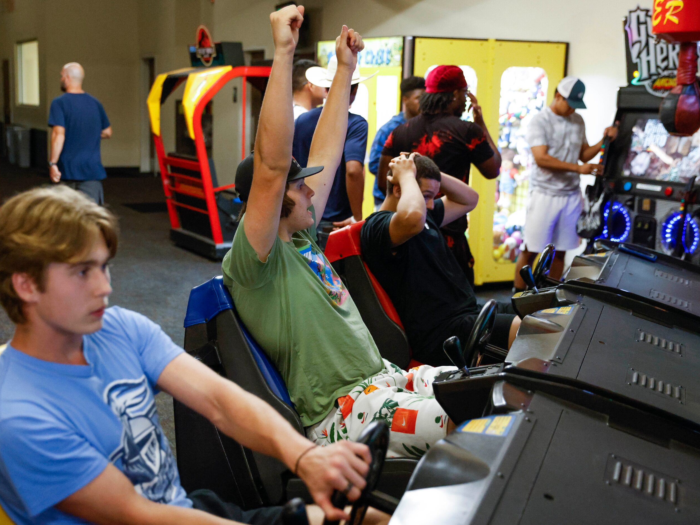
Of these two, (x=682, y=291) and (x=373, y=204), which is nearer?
(x=682, y=291)

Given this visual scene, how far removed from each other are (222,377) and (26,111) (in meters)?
15.2

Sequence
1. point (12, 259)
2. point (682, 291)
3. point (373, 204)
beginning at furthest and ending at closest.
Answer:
1. point (373, 204)
2. point (682, 291)
3. point (12, 259)

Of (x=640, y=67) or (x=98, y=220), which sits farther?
(x=640, y=67)

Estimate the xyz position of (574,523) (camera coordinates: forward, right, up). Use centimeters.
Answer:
(102, 34, -39)

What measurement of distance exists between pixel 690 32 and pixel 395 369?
207 centimetres

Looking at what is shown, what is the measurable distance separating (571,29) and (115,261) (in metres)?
4.26

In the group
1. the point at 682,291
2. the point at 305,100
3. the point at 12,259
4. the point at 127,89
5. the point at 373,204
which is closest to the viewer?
the point at 12,259

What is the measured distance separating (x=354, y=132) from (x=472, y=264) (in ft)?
3.17

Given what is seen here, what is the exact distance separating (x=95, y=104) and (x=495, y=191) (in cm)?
322

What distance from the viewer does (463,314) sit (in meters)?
2.51

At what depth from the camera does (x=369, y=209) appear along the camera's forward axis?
517 cm

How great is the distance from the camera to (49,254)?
1051 mm

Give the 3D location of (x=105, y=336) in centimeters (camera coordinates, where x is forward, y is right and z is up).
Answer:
(125, -45, -14)

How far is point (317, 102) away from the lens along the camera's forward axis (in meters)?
4.00

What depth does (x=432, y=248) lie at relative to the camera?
259 cm

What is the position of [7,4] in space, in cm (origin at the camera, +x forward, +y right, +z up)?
(1393, -710, 534)

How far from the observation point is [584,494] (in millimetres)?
1091

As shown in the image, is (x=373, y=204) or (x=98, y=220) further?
(x=373, y=204)

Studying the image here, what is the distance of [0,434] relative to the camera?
3.38ft

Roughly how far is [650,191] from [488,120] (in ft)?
4.23

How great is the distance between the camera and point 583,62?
4984 mm

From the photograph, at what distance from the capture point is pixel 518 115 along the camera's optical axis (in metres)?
4.99
